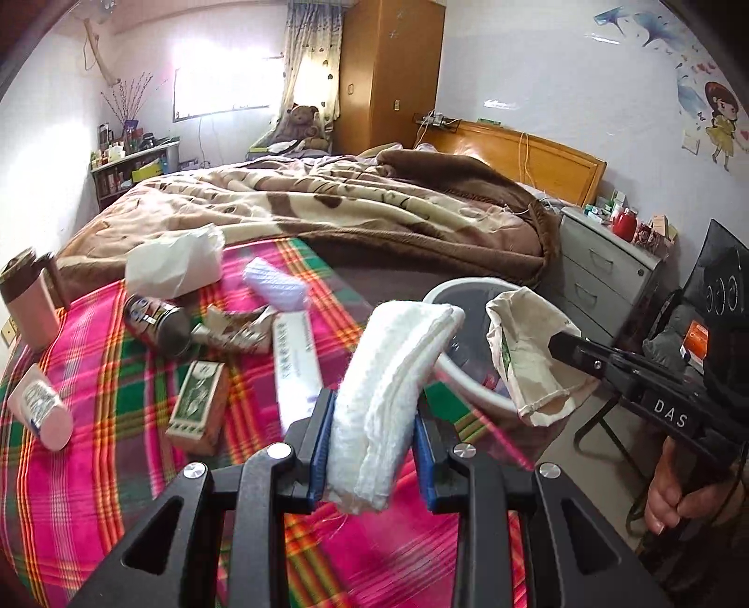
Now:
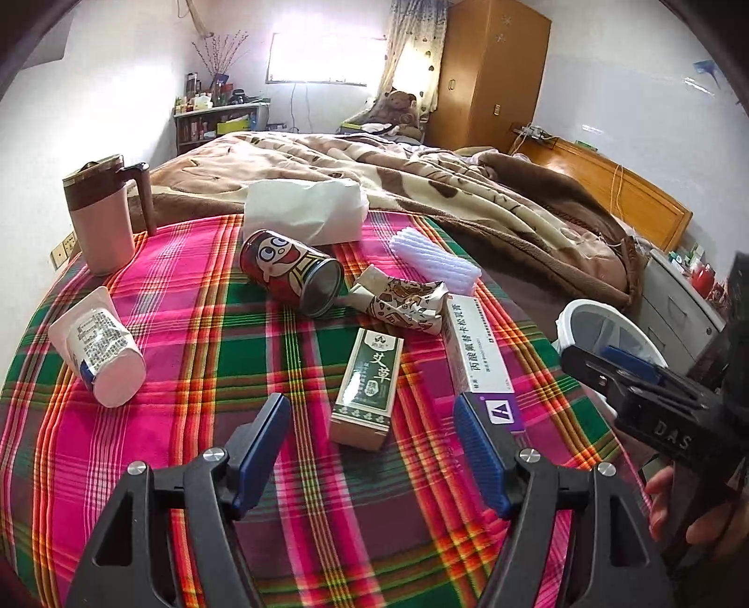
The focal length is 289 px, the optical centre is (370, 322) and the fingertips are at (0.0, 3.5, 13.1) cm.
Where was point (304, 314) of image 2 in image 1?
[169, 357]
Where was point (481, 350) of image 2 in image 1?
[296, 360]
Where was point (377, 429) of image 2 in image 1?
[193, 438]
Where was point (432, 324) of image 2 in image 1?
[258, 346]
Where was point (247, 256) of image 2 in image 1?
[125, 319]
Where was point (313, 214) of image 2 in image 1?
[176, 268]
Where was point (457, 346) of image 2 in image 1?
[276, 361]
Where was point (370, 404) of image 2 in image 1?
[190, 420]
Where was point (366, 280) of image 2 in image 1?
[209, 319]
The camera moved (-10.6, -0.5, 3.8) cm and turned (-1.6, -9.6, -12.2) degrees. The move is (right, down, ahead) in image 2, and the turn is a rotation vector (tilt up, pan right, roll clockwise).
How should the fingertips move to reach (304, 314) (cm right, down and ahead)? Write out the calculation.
In image 1: (169, 357)
Lens distortion: too large to triangulate
Depth by eye ~ 21.9 cm
Right of the camera = (x - centre x) * depth / focal length = (304 - 370) * 21.9 / 289 = -5.0 cm
Down from the camera = (y - centre y) * depth / focal length = (314 - 322) * 21.9 / 289 = -0.6 cm
From the fingertips = (right, down, depth) - fingertips = (-5.0, -0.6, 21.9) - (0.0, 3.5, 13.1) = (-5.0, -4.1, 8.8) cm
If I closed now, would that point be between the fingertips? no
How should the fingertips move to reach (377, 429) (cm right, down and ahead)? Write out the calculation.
In image 1: (193, 438)
Lens distortion: too large to triangulate
Depth by eye ~ 13.7 cm
Right of the camera ~ 0.3 cm
Down from the camera ~ 5.3 cm
From the fingertips = (right, down, depth) - fingertips = (0.3, 5.3, 13.7) - (0.0, 3.5, 13.1) = (0.3, 1.8, 0.6) cm
If I closed now, would that point be between the fingertips? no
